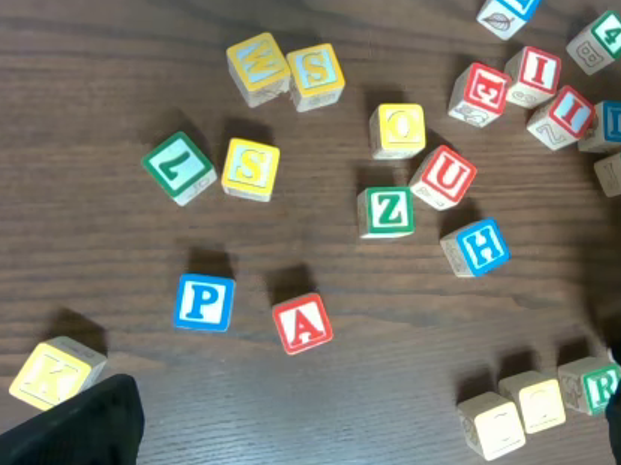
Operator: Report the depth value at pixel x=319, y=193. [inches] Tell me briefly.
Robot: The camera depth at pixel x=319, y=193 is 13.1 inches.
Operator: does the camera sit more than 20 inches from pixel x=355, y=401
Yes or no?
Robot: No.
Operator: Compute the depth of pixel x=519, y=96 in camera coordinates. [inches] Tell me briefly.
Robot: Along the camera's viewing axis, pixel x=519, y=96 is 13.4 inches out.
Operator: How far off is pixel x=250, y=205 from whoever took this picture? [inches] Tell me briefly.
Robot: The camera sees pixel x=250, y=205 at a depth of 12.9 inches.
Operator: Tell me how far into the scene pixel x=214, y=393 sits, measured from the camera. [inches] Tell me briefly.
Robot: The range from the camera to pixel x=214, y=393 is 12.4 inches.
